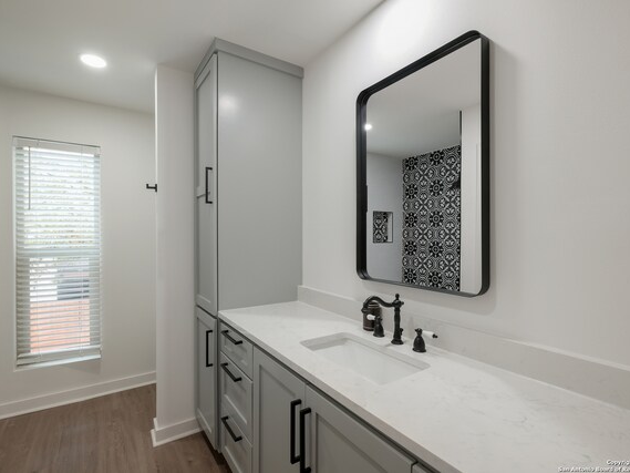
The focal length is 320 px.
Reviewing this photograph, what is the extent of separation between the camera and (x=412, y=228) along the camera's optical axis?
1.47 meters

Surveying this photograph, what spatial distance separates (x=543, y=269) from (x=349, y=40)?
1.48m

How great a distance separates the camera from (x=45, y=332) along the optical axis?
2.47 meters

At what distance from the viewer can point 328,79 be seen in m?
1.92

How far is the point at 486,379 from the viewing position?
3.47 feet

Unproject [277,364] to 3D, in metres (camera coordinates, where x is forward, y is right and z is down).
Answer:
(1.25, -0.15, 0.50)

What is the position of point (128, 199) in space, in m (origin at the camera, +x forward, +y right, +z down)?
(2.77, -1.65, -0.32)

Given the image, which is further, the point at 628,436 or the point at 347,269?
the point at 347,269

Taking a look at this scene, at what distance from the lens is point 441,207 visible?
134 centimetres

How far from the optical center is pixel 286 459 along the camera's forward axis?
1213 millimetres

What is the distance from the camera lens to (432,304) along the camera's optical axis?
1374 mm

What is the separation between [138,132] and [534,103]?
2926 millimetres

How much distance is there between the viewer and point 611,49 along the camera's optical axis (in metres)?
0.92

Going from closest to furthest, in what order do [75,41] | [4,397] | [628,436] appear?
[628,436] → [75,41] → [4,397]

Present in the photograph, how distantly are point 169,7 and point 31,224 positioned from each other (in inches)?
79.3

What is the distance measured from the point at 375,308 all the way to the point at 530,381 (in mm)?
632

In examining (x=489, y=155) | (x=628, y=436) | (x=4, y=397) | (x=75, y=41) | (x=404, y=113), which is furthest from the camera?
(x=4, y=397)

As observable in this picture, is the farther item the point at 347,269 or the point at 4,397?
the point at 4,397

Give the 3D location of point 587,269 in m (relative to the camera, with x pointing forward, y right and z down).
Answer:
(0.96, 0.78, 0.10)

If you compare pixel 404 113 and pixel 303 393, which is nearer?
pixel 303 393

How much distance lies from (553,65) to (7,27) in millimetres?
2510

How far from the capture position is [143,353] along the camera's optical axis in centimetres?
285

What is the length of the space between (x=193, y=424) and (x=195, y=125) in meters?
2.07
